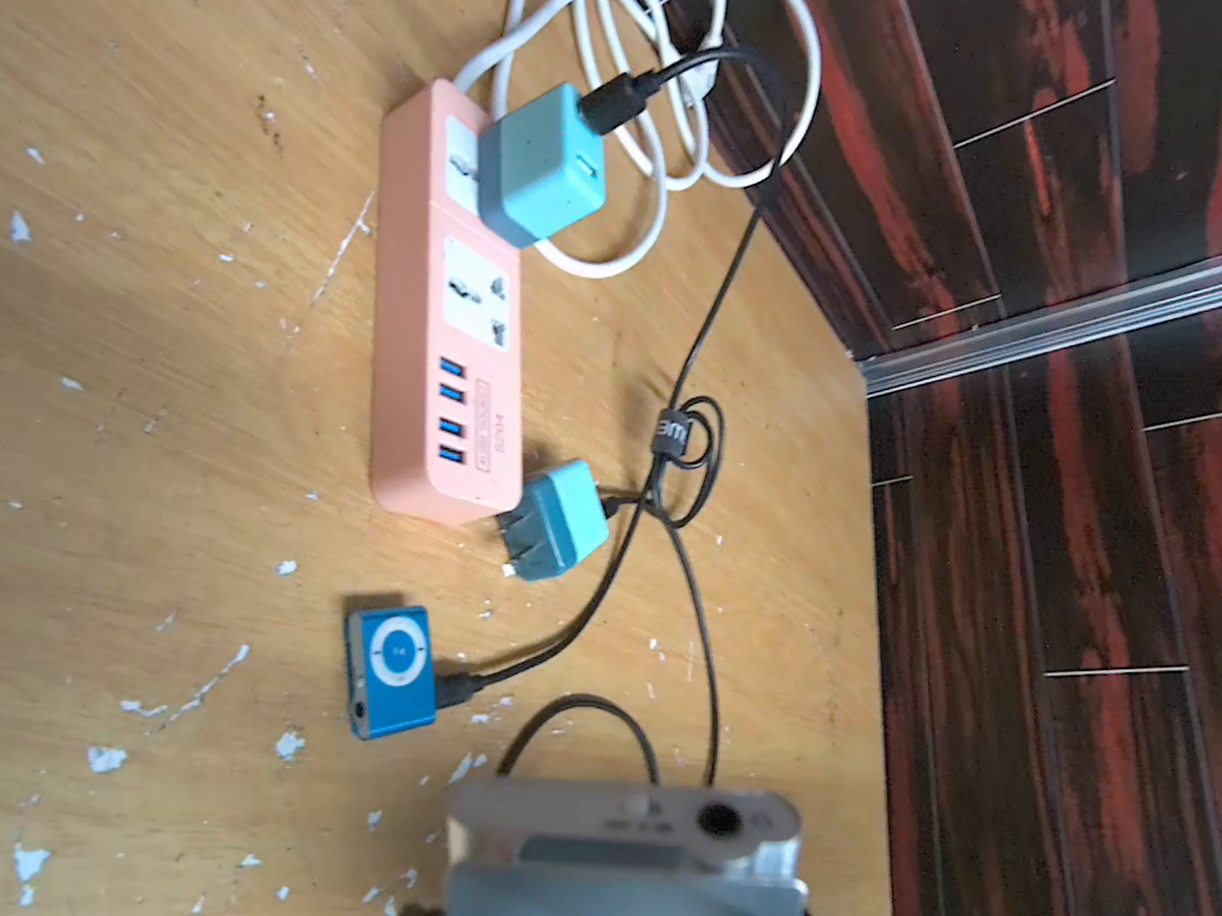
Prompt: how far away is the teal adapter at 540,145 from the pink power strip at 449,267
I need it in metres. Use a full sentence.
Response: The direct distance between the pink power strip at 449,267 and the teal adapter at 540,145 works out to 0.056 metres.

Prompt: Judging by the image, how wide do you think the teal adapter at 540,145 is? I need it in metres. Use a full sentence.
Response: The width of the teal adapter at 540,145 is 0.053 metres.

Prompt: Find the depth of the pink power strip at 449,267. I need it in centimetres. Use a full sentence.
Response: From where the picture was taken, the pink power strip at 449,267 is about 26.6 centimetres away.

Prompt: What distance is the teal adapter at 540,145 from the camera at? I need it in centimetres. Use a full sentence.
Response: Seen from the camera, the teal adapter at 540,145 lies at a depth of 26.8 centimetres.

